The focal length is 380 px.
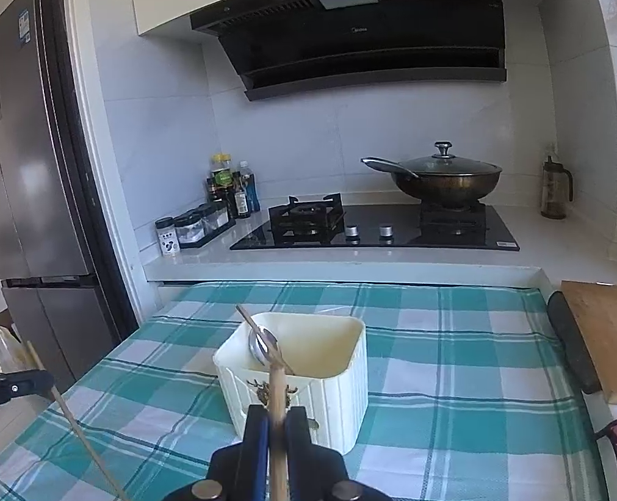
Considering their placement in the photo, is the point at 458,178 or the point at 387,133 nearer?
the point at 458,178

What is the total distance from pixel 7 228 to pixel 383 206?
4.749ft

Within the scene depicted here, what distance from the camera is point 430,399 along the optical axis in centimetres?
46.6

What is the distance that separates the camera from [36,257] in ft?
3.680

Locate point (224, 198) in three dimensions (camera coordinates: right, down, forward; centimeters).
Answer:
(-30.2, -19.8, 135.2)

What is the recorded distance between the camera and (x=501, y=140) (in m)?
1.136

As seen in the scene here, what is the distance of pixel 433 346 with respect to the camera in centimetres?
58.3

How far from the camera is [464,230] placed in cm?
92.8

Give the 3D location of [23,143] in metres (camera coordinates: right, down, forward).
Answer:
(-0.921, -0.408, 0.952)

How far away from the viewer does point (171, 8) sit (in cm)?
92.1

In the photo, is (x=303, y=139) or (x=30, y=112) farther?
(x=303, y=139)

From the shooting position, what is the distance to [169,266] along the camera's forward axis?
1005 millimetres

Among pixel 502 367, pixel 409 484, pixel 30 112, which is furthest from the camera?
pixel 30 112

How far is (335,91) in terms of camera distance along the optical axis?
1.263 metres

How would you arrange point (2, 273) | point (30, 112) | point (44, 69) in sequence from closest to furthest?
1. point (44, 69)
2. point (30, 112)
3. point (2, 273)

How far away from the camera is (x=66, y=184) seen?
3.069ft

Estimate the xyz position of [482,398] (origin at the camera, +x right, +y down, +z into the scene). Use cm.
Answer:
(24.5, 19.2, 44.9)

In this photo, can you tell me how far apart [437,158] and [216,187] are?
0.775 metres

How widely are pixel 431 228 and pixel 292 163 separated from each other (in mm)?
639

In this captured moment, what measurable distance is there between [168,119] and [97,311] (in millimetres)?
684

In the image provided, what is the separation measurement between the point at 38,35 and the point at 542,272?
1464mm

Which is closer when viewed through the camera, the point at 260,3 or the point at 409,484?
the point at 409,484

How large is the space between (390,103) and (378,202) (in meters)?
0.363
